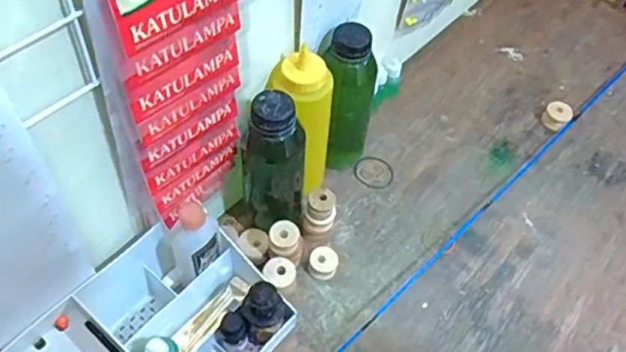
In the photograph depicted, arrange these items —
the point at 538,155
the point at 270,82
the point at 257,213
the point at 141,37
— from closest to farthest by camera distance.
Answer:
the point at 141,37, the point at 270,82, the point at 257,213, the point at 538,155

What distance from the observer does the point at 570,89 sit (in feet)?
2.689

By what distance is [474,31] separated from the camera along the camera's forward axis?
89.8 centimetres

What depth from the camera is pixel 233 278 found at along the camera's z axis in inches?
24.62

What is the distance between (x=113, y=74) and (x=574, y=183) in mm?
586

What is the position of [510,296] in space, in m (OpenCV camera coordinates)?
(0.217, 0.132, 0.652)

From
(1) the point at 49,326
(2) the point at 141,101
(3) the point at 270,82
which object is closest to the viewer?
(2) the point at 141,101

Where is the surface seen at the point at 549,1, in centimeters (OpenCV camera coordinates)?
(37.4, -27.7, 93.7)

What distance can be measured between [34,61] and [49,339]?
26.1 centimetres

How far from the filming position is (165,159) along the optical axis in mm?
493

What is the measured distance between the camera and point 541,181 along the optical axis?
0.737m

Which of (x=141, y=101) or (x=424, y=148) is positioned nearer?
(x=141, y=101)

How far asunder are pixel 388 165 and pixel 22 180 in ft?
1.530

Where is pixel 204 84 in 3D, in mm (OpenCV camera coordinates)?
(-84, -72, 462)

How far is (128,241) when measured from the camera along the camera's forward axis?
1.864 ft

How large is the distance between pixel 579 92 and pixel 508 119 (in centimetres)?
11.2

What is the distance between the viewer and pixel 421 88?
0.806m

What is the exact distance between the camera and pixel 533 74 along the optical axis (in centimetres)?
84.8

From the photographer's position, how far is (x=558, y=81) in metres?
0.832

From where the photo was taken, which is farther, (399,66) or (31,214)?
(399,66)

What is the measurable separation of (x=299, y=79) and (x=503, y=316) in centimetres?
33.4

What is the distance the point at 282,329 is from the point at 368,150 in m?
0.263

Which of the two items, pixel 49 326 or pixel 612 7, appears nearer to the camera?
pixel 49 326
